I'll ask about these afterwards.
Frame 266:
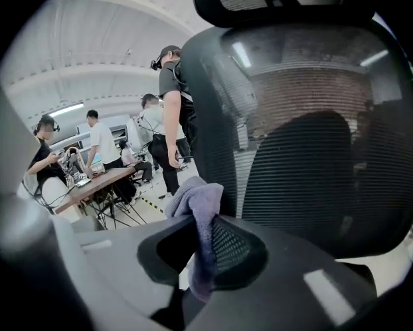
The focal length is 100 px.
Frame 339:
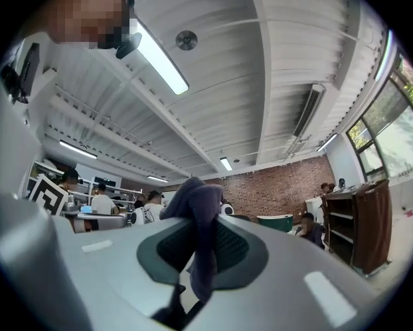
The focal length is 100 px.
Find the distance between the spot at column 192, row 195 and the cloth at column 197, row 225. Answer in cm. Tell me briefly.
About 3.2 cm apart.
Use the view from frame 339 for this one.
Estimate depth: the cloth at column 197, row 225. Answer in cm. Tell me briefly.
Maybe 9.3 cm.
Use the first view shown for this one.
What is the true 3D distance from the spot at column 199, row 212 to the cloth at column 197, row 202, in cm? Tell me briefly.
Close to 1.0 cm.
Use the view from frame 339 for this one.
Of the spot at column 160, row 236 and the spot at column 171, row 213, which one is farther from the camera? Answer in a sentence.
It's the spot at column 171, row 213.
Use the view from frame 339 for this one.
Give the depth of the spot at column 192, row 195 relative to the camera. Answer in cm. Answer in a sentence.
The spot at column 192, row 195 sits about 9.5 cm away.
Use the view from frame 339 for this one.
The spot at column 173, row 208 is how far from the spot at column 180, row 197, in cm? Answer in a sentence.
I get 1.6 cm.
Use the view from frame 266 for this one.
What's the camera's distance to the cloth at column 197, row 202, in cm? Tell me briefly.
Estimated at 9.7 cm.
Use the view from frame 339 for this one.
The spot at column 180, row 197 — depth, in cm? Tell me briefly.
Looks like 9.9 cm.
